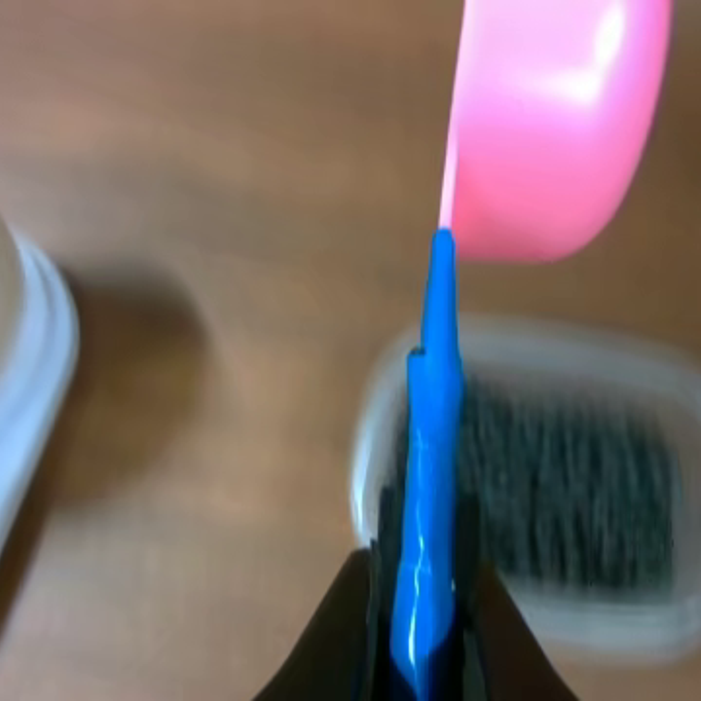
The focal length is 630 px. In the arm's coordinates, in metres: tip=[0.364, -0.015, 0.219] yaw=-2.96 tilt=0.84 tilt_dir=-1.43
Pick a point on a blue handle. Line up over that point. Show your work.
Blue handle: pixel (421, 622)
Spot straight below the gripper: (420, 581)
Gap right in the image ≈ 0.000 m
Gap up in the image ≈ -0.006 m
Image right, in the arm's axes = (cos(yaw), sin(yaw)) = (cos(-2.96), sin(-2.96)) = (-0.984, -0.181)
Image up, in the arm's axes = (-sin(yaw), cos(yaw)) = (0.181, -0.984)
Move = gap right × image right + gap up × image up = 0.000 × (-0.984, -0.181) + (-0.006) × (0.181, -0.984) = (-0.001, 0.006) m
Goal = tip + move = (0.364, -0.015) + (-0.001, 0.006) = (0.363, -0.009) m
Distance to move = √((-0.001)² + 0.006²) = 0.006 m
Already lined up (within 0.02 m)? 0.006 < 0.02, so yes
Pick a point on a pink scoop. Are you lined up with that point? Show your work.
Pink scoop: pixel (559, 57)
Spot straight below the gripper: (420, 581)
Gap right in the image ≈ 0.025 m
Gap up in the image ≈ 0.090 m
Image right, in the arm's axes = (cos(yaw), sin(yaw)) = (cos(-2.96), sin(-2.96)) = (-0.984, -0.181)
Image up, in the arm's axes = (-sin(yaw), cos(yaw)) = (0.181, -0.984)
Move = gap right × image right + gap up × image up = 0.025 × (-0.984, -0.181) + 0.090 × (0.181, -0.984) = (-0.008, -0.093) m
Goal = tip + move = (0.364, -0.015) + (-0.008, -0.093) = (0.356, -0.108) m
Distance to move = √((-0.008)² + (-0.093)²) = 0.093 m
Lined up (within 0.02 m)? 0.093 ≥ 0.02, so no
